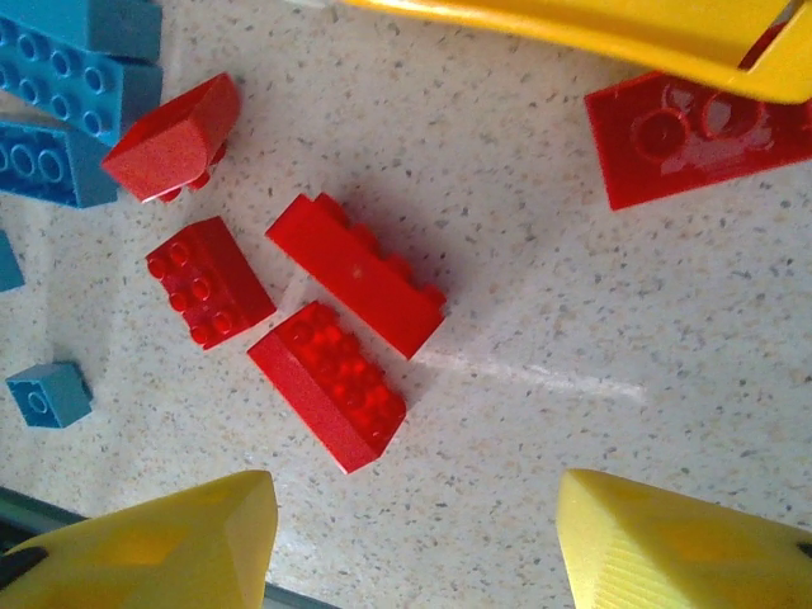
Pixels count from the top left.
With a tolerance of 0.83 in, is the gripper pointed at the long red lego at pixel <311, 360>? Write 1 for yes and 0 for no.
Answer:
0
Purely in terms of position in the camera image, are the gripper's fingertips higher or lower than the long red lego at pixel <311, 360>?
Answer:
lower
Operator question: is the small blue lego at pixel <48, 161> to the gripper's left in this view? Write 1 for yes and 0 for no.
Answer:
1
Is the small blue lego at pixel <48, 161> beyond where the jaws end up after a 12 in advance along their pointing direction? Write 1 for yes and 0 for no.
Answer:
0
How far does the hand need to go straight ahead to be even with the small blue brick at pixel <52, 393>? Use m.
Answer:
0.152 m
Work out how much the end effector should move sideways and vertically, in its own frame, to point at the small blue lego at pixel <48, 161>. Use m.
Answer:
left by 0.154 m, up by 0.036 m
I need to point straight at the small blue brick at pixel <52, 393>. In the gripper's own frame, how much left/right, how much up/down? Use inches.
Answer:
left by 7.8 in, down by 3.5 in
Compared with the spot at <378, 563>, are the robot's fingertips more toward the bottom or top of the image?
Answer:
top
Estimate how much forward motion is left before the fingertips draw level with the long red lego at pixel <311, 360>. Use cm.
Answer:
9.3 cm
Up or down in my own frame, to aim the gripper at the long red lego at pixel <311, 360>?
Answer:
down
